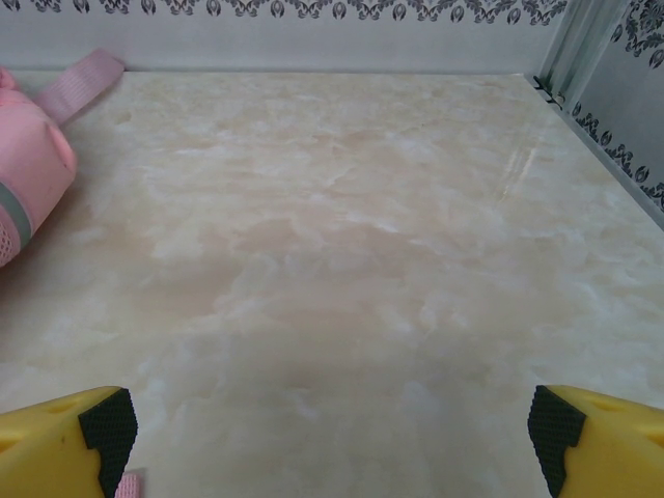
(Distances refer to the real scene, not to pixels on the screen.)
measured distance the spot at pixel (274, 38) to the spot at pixel (253, 97): 0.089 m
the spot at pixel (493, 20) depth from viewpoint: 0.407 m
the spot at pixel (386, 248) z-depth: 0.241 m
the spot at pixel (253, 97) depth: 0.354 m
